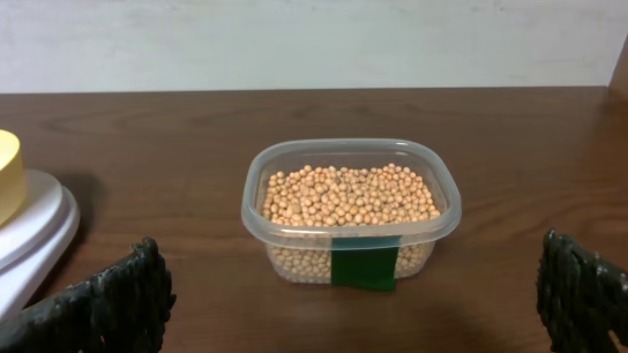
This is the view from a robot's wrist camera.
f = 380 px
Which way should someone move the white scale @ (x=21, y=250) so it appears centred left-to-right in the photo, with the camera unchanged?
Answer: Right
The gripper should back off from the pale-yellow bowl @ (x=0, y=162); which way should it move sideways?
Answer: Right
